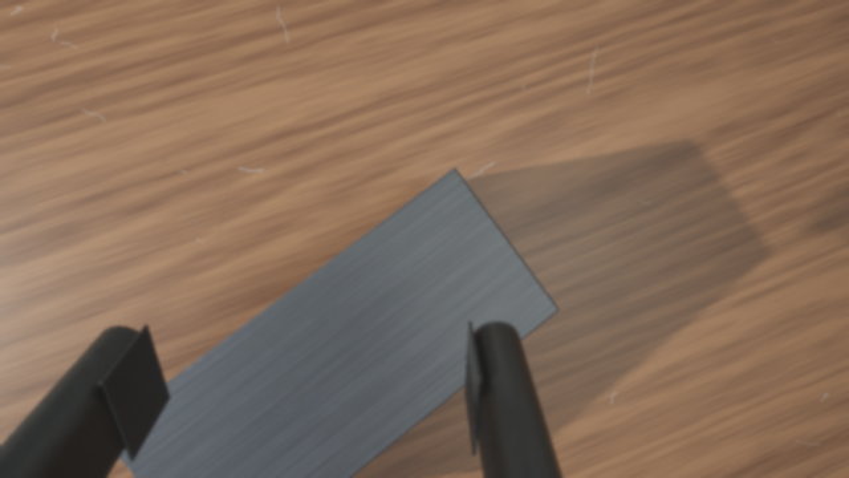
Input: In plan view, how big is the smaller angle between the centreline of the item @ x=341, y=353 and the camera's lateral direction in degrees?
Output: 37°
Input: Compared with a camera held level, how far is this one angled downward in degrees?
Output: 83°
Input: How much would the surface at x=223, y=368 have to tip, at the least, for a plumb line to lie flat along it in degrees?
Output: 90°
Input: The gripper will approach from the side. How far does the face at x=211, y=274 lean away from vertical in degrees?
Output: 90°
